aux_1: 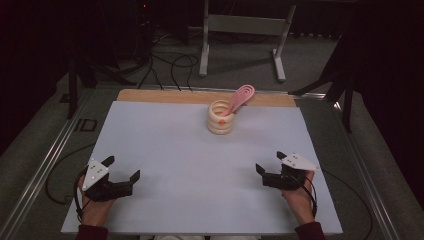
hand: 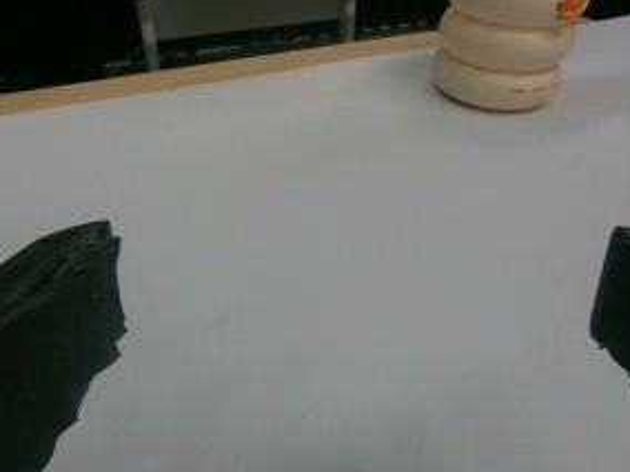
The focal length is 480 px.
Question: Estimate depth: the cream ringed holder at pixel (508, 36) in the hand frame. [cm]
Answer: 34.4 cm

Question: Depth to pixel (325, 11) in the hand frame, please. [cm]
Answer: 180.0 cm

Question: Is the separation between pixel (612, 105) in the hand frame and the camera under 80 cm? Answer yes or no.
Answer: yes

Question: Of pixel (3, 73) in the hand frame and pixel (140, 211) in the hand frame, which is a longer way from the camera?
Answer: pixel (3, 73) in the hand frame

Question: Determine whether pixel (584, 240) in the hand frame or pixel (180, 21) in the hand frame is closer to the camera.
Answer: pixel (584, 240) in the hand frame

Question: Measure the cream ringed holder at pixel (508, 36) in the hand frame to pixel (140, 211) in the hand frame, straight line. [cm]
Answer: 28.2 cm

